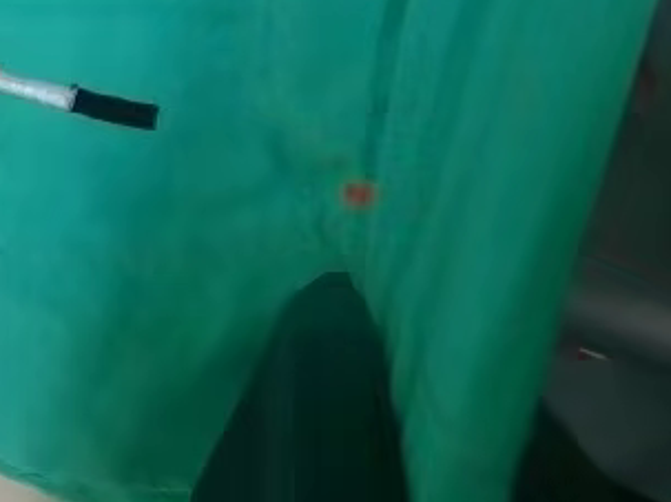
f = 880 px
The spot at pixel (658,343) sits 32 centimeters from the camera.
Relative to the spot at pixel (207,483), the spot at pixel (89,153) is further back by 4 centimeters.
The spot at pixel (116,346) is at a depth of 10 centimeters.
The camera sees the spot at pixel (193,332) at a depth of 10 centimeters.
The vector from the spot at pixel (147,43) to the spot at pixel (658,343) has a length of 26 centimeters.
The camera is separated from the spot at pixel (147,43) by 11 centimeters.
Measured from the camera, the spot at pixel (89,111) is 10 centimeters away.
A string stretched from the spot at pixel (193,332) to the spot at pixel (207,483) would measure 4 centimeters.
